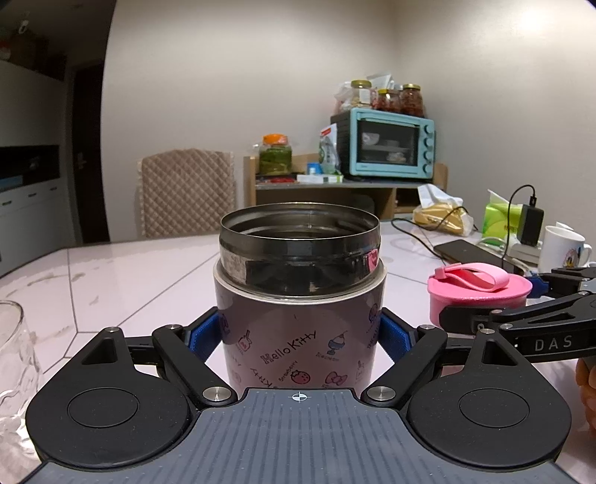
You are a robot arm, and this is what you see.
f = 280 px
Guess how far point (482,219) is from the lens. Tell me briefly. Looks like 37.2 inches.
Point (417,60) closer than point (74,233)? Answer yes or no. yes
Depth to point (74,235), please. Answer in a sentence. Its depth is about 89.1 inches.
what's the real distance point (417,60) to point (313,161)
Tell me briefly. Best guess: 31.1 inches.
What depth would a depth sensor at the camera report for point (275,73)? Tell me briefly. Somewhere near 44.8 inches.
